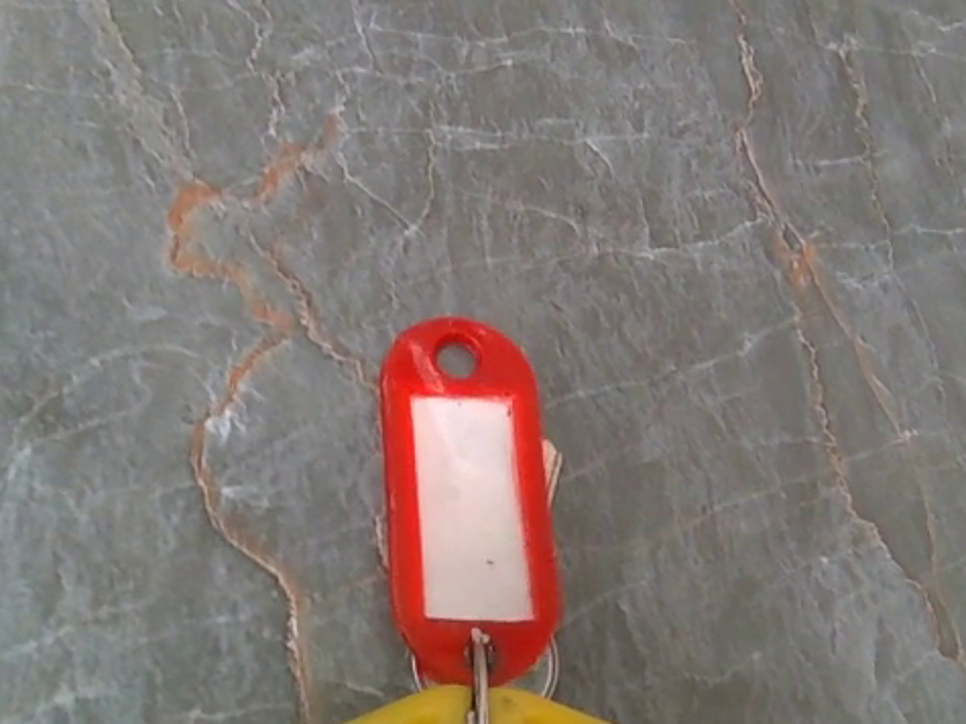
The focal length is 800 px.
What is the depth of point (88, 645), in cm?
8.6
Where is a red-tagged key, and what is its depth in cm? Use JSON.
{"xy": [468, 531], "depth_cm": 9.6}
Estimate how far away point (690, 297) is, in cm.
12.9
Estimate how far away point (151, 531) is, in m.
0.091
